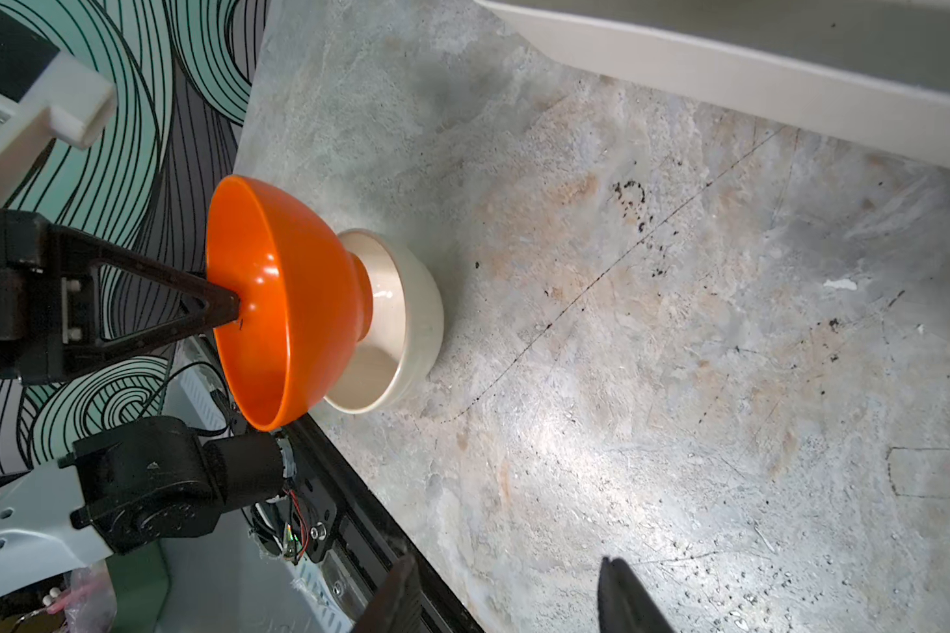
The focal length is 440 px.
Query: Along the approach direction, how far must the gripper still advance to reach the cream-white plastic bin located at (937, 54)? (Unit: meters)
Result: 0.137 m
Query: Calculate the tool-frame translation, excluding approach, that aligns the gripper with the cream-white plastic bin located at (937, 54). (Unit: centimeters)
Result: Right 17.3 cm, up 10.2 cm
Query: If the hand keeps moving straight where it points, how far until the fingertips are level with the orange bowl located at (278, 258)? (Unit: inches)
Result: 4.6 in
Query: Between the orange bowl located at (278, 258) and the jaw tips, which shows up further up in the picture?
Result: The orange bowl located at (278, 258)
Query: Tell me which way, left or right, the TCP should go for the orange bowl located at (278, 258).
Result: Left
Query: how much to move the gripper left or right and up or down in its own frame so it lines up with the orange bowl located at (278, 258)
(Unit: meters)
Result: Left 0.093 m, up 0.031 m
